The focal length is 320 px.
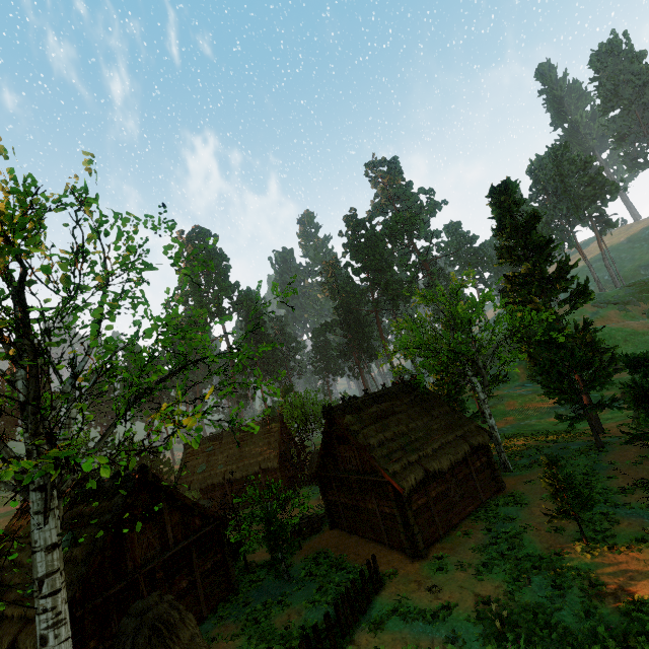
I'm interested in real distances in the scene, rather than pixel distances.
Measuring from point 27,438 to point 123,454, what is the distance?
7.46 feet

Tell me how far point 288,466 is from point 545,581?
28537 mm

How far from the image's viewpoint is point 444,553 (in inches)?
611

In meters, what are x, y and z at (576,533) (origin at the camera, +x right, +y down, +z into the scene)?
(10.88, 9.04, 14.02)

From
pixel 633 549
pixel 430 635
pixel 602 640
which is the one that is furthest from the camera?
pixel 633 549

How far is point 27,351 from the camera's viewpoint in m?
7.38

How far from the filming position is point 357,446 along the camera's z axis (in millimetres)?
18344

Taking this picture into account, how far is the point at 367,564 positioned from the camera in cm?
1423

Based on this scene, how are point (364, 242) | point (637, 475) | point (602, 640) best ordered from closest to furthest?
point (602, 640), point (637, 475), point (364, 242)

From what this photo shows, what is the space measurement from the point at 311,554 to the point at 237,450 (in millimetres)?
19468

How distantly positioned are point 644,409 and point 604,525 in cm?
719

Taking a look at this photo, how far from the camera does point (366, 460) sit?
17906 millimetres

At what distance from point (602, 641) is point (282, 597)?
42.7 ft

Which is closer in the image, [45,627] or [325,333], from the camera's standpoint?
[45,627]

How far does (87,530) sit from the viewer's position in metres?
14.4

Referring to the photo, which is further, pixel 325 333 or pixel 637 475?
pixel 325 333

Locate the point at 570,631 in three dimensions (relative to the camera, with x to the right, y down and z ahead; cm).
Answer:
(737, 919, 973)

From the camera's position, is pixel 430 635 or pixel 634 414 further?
pixel 634 414

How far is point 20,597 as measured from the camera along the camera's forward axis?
13688mm

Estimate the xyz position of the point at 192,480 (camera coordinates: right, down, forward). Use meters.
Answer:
(-14.43, 16.97, 35.38)

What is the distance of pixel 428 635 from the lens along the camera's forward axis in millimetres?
11156

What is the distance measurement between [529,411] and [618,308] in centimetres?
3832

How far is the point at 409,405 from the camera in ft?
72.6
